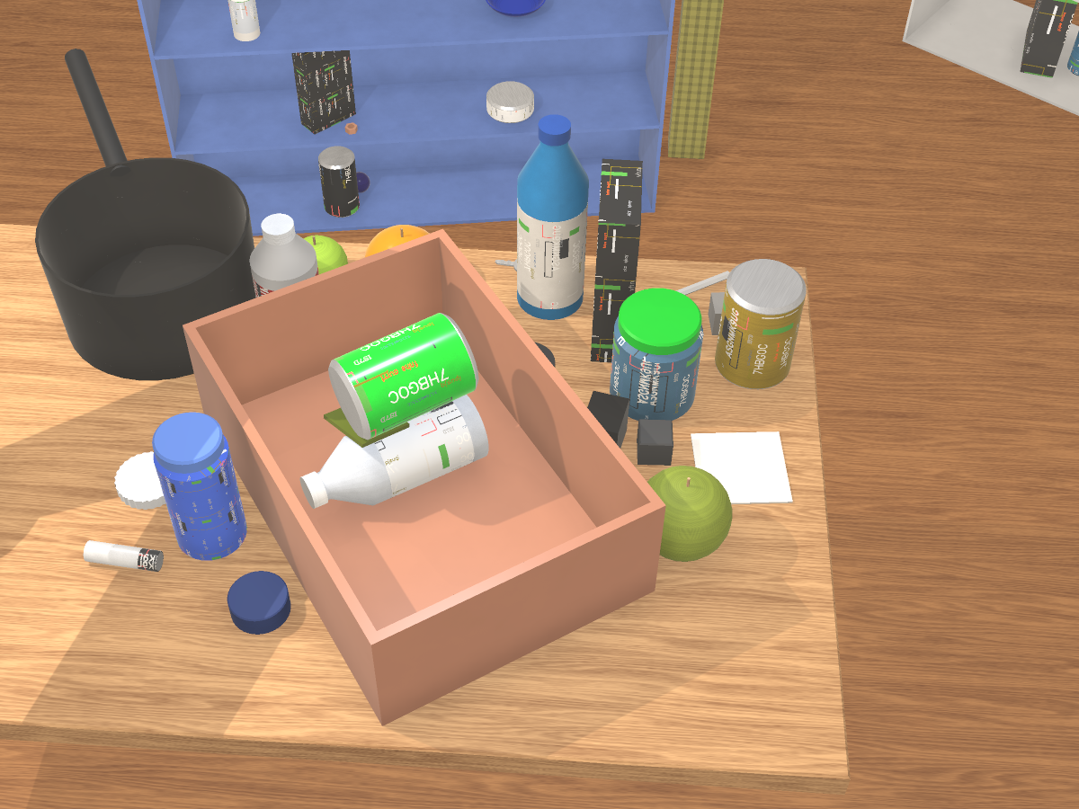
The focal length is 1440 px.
Find out if the cylinder at <259, 602> is farther than 0.7 metres from the camera
(A) Yes
(B) No

A

what is distance between the pot at <141, 251> and the box at <615, 249>
(A) 1.01 metres
(B) 0.53 metres
(C) 0.27 metres
(D) 1.94 metres

B

Say which is more distant from the camera: the box at <615, 249> or the pot at <141, 251>.
(A) the box
(B) the pot

B

What's the depth of the surface at <139, 324> in this frame?
(A) 0.32 metres
(B) 0.65 metres
(C) 1.33 metres

C

What is the direct line distance between the cylinder at <259, 602> and the surface at <232, 214>?
(A) 0.44 metres
(B) 0.12 metres
(C) 0.23 metres

A

Range to the surface at <255, 420>?
(A) 1.35 metres
(B) 5.08 metres
(C) 0.70 metres
(D) 2.62 metres

A

